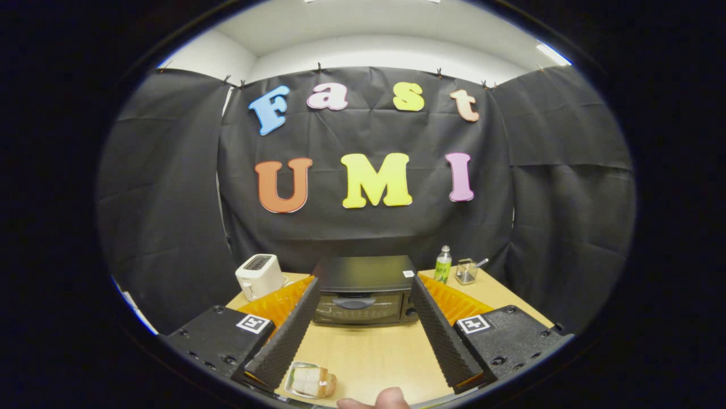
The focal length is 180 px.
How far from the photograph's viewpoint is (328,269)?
0.533 metres

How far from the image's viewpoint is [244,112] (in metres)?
0.761

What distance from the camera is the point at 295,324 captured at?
7.6cm

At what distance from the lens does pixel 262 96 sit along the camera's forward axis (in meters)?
0.761

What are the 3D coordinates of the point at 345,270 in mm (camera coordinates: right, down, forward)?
(-69, 224, 528)

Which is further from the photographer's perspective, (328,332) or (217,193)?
(217,193)

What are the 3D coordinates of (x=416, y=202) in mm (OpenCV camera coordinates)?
(245, -27, 905)

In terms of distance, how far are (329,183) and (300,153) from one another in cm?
24.1

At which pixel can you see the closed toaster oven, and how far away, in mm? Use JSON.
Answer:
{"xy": [363, 289], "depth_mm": 424}

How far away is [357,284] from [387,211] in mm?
519

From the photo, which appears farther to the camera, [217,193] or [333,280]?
[217,193]

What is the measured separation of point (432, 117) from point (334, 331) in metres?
1.176

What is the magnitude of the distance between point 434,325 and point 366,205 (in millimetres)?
825

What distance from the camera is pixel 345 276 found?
491 millimetres

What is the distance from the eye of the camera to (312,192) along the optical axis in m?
0.872

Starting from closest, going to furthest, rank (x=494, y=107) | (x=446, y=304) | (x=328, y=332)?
(x=446, y=304) → (x=328, y=332) → (x=494, y=107)

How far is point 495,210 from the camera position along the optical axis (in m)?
0.862

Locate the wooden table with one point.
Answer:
[368, 352]

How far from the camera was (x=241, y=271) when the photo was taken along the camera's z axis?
1.633 feet
